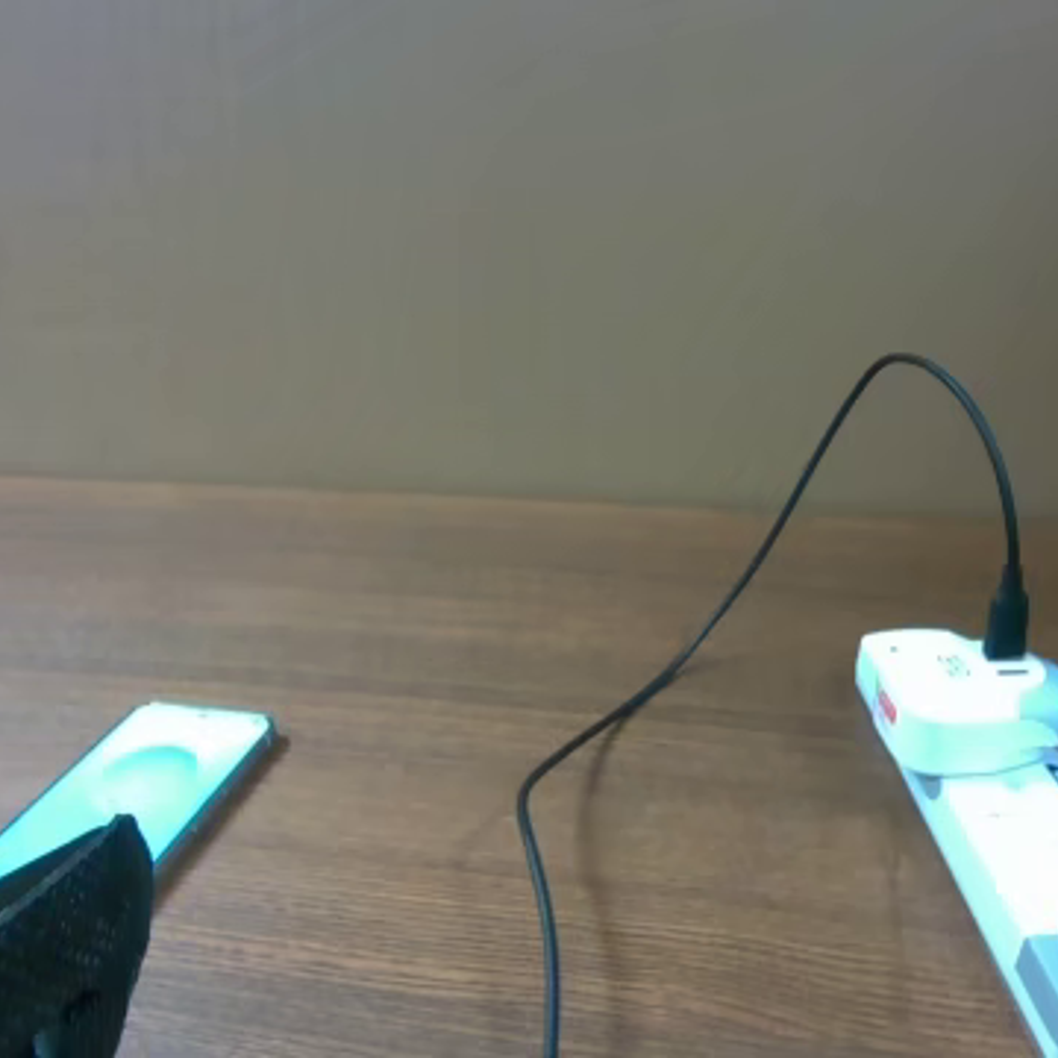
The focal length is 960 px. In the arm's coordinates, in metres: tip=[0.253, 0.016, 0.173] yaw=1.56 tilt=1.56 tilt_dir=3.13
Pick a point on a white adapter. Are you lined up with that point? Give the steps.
White adapter: at (977, 718)
Where the gripper would land if lowered straight down: below the image
Gap right in the image: about 0.132 m
Gap up in the image: about 0.211 m
Image right, in the arm's axes = (cos(yaw), sin(yaw)) = (cos(1.56), sin(1.56)) = (0.011, 1.000)
Image up, in the arm's axes = (-sin(yaw), cos(yaw)) = (-1.000, 0.011)
Move = gap right * image right + gap up * image up = 0.132 * (0.011, 1.000) + 0.211 * (-1.000, 0.011) = (-0.210, 0.134) m
Goal = tip + move = (0.253, 0.016) + (-0.210, 0.134) = (0.043, 0.150) m
Distance to move = sqrt((-0.210)^2 + 0.134^2) = 0.249 m
Lined up (within 0.02 m)? 0.249 >= 0.02, so no
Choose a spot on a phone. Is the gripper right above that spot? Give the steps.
Phone: at (180, 750)
Where the gripper would land if lowered straight down: below the image
Gap right in the image: about -0.179 m
Gap up in the image: about 0.243 m
Image right, in the arm's axes = (cos(yaw), sin(yaw)) = (cos(1.56), sin(1.56)) = (0.011, 1.000)
Image up, in the arm's axes = (-sin(yaw), cos(yaw)) = (-1.000, 0.011)
Move = gap right * image right + gap up * image up = -0.179 * (0.011, 1.000) + 0.243 * (-1.000, 0.011) = (-0.245, -0.176) m
Goal = tip + move = (0.253, 0.016) + (-0.245, -0.176) = (0.008, -0.160) m
Distance to move = sqrt((-0.245)^2 + (-0.176)^2) = 0.302 m
Lined up (within 0.02 m)? 0.302 >= 0.02, so no
